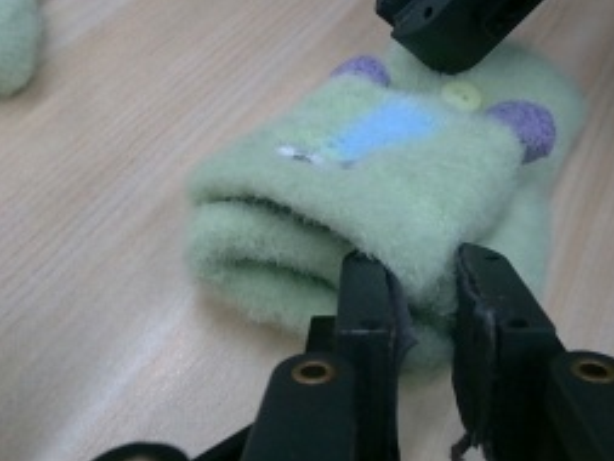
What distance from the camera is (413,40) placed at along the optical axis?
0.434 ft

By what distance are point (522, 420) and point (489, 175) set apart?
0.157 feet

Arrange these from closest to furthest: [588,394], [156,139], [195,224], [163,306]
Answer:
[588,394] < [195,224] < [163,306] < [156,139]

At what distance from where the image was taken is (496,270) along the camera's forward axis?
0.083m

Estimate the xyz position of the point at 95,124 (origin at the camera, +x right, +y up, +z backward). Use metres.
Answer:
(-0.056, 0.028, -0.151)

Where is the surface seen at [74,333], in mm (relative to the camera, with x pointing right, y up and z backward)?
(-51, -23, -123)

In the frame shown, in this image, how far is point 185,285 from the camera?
0.425 ft

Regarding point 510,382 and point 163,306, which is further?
point 163,306

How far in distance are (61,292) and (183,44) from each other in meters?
0.083

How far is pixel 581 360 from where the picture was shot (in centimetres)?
6.3

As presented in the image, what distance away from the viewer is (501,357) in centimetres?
6.8

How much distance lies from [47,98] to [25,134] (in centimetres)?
1.3

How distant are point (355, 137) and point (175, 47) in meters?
0.088

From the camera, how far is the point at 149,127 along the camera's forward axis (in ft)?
0.498

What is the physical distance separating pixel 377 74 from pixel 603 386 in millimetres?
101

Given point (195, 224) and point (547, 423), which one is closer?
point (547, 423)

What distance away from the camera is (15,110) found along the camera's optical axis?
152mm

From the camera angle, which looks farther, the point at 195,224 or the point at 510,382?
the point at 195,224

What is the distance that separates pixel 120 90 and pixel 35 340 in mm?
73

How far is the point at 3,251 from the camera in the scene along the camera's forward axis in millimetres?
132

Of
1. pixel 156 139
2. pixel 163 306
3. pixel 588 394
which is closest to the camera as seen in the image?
pixel 588 394

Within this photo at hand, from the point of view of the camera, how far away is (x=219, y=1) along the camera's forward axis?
179 millimetres

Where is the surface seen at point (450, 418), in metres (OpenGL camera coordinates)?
(0.032, -0.042, -0.114)
